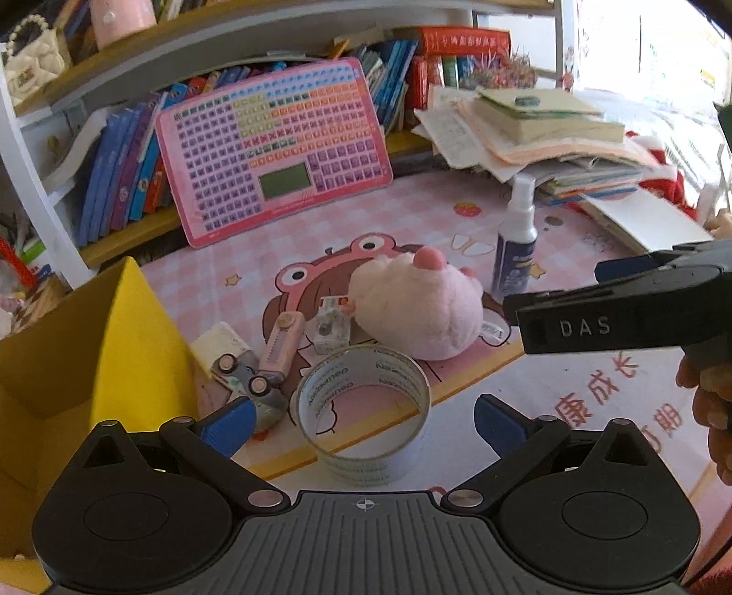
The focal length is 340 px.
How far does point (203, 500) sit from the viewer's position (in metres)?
0.055

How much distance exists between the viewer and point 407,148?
1.650 ft

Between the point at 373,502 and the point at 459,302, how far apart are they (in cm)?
17.6

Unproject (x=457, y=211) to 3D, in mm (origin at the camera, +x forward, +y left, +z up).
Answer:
(422, -118, 138)

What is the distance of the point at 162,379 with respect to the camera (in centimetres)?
20.9

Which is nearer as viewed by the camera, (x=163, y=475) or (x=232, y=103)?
(x=163, y=475)

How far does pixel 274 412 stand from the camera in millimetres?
220

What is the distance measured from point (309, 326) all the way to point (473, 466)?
0.185 meters

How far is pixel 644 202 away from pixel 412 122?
43.0cm

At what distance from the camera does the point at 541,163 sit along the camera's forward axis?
1.230 ft

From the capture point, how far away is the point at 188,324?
0.332 metres

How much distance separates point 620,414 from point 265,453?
27.0 centimetres

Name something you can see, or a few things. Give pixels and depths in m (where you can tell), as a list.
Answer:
- clear tape roll (361, 407)
- yellow box (105, 347): 0.148 m
- small white box (331, 327): 0.282 m
- grey toy car (249, 382): 0.217 m
- pink utility knife (281, 345): 0.274 m
- pink plush toy (416, 311): 0.215 m

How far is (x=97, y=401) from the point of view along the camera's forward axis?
0.123m

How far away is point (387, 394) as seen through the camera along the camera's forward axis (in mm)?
249

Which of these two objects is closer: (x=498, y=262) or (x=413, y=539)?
(x=413, y=539)

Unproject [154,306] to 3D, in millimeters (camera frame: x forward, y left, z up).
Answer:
(234, 168, 8)

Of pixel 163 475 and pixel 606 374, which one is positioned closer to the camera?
pixel 163 475
